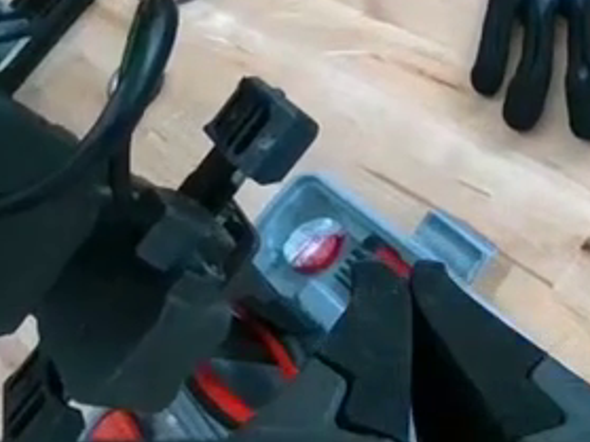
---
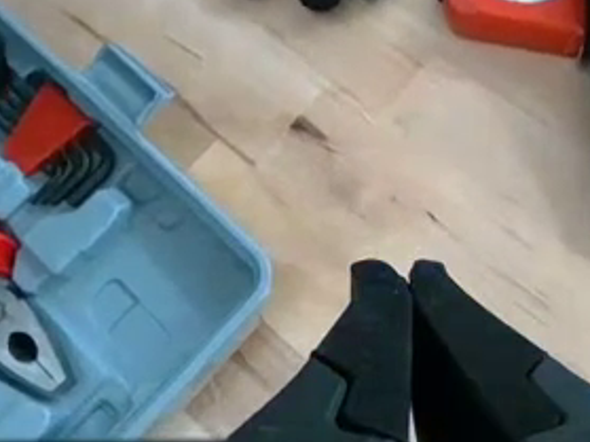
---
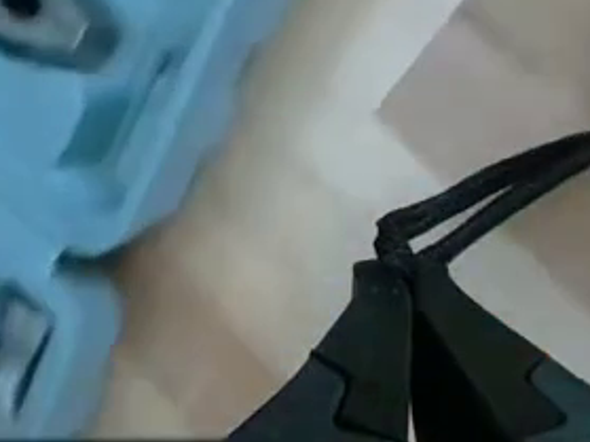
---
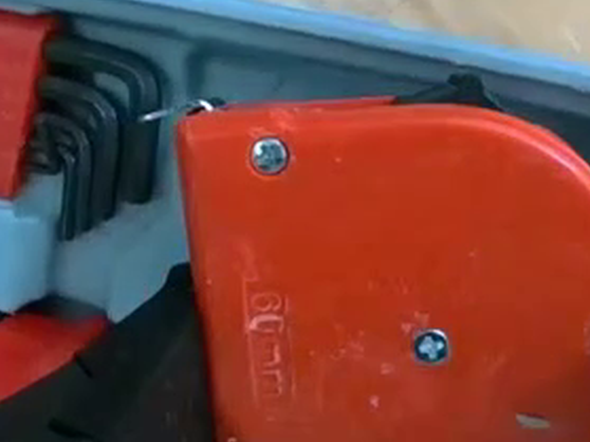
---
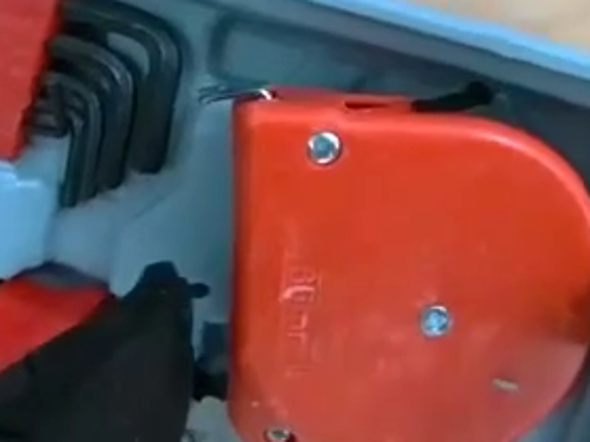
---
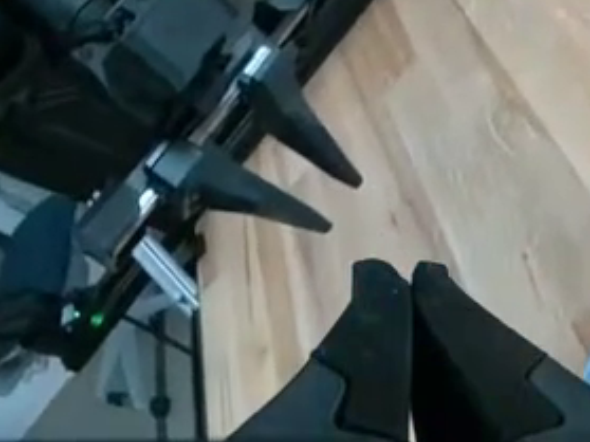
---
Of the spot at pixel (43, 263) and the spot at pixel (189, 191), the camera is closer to the spot at pixel (189, 191).
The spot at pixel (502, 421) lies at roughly 6cm from the camera.
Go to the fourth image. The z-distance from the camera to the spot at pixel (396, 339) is 8cm.
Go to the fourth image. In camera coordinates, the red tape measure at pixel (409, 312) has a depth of 8cm.
